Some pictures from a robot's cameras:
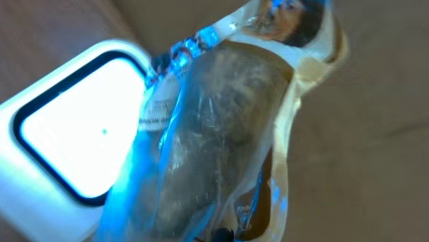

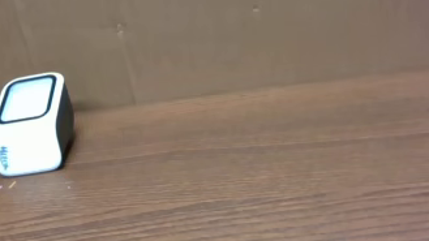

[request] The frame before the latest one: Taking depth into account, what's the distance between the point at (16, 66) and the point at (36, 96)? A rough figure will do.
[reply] 89 mm
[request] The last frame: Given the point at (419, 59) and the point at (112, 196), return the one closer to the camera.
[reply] the point at (112, 196)
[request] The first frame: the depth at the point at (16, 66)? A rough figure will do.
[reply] 249 mm
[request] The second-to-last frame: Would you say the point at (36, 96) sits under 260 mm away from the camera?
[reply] yes
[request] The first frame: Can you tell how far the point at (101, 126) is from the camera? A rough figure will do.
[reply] 193 mm
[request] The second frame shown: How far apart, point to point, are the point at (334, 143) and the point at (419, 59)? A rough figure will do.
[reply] 224 mm
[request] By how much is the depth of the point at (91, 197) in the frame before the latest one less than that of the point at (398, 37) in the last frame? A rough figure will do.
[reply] 407 mm
